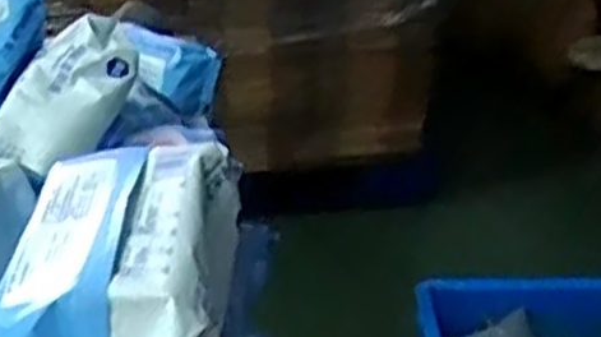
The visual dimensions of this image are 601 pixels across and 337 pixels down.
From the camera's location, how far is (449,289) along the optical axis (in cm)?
131.5

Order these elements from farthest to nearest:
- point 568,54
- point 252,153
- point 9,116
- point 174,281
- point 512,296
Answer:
point 568,54 → point 252,153 → point 512,296 → point 9,116 → point 174,281

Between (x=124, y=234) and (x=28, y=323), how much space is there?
0.210 feet

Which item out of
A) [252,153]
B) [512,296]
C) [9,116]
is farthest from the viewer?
[252,153]

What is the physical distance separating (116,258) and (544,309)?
39.58 inches

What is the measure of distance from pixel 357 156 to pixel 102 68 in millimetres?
1453

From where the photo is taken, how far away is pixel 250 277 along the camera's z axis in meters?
0.736

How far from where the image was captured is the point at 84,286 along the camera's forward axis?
1.411 feet

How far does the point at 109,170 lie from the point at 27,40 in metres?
0.201

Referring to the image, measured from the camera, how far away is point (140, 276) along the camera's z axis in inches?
17.27

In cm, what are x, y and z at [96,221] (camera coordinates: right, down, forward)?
(-10.1, 2.6, 48.0)

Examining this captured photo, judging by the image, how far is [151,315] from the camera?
42.7cm

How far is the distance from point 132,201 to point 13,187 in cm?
8.7

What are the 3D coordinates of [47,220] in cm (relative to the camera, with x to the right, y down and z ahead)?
(-12.7, 2.6, 48.7)

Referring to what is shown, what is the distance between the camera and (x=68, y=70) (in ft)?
2.228

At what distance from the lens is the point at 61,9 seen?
1.781 metres

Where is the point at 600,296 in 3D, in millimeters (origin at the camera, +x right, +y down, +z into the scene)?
(400, 172, 1328)

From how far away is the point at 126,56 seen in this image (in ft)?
2.306

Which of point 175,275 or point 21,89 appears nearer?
point 175,275

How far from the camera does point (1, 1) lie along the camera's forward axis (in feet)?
2.236

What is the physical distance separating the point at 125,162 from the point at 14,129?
0.143 meters

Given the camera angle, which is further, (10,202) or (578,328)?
(578,328)
